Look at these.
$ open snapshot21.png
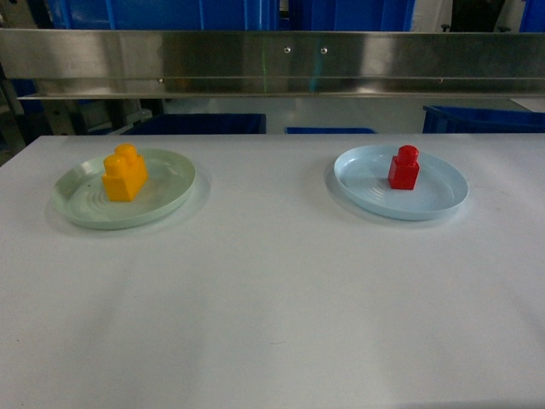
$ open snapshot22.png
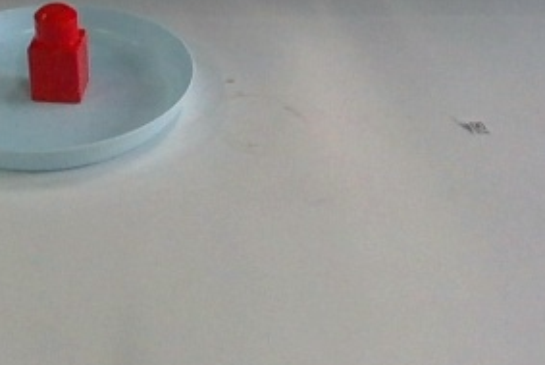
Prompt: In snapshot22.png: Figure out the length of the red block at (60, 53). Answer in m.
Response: Around 0.061 meters, longest side.

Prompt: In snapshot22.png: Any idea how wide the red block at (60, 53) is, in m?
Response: About 0.035 meters across.

